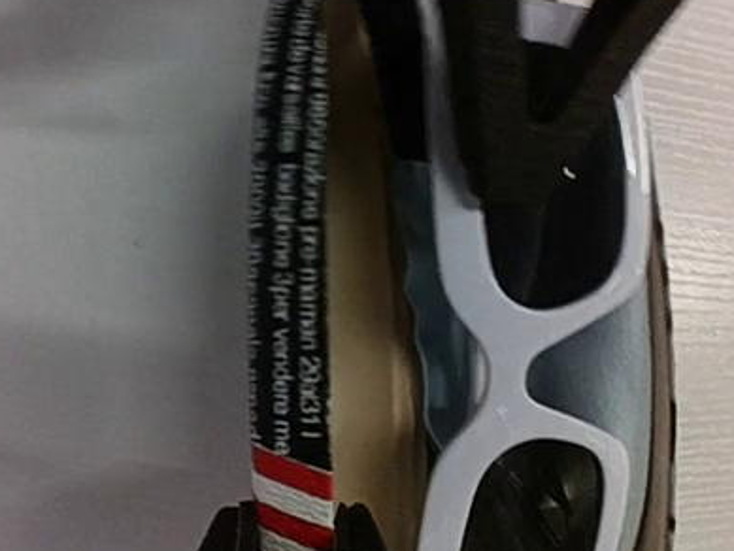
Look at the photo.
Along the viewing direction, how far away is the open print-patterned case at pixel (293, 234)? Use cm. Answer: about 9.1 cm
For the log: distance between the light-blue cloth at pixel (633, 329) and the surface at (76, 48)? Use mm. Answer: about 158 mm
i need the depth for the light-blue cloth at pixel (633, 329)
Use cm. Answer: about 10.7 cm
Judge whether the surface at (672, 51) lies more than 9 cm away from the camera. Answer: yes
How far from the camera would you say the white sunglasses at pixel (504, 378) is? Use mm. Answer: about 105 mm
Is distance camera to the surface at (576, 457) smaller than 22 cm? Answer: yes
